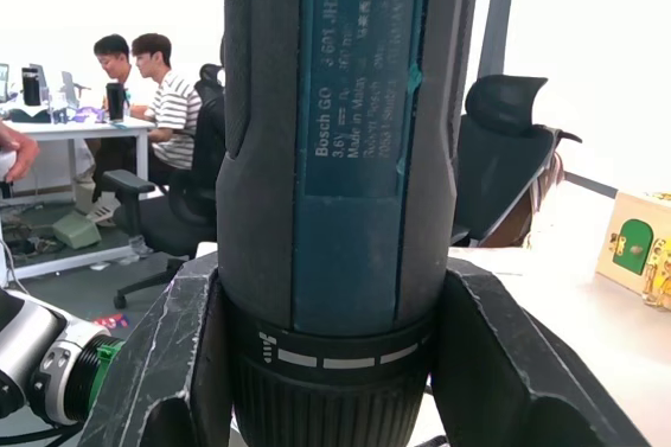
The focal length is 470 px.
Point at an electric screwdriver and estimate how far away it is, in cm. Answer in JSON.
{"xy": [347, 21], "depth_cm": 5.8}
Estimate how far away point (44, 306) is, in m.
0.321
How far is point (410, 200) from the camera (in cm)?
6.4
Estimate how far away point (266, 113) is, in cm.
6.3
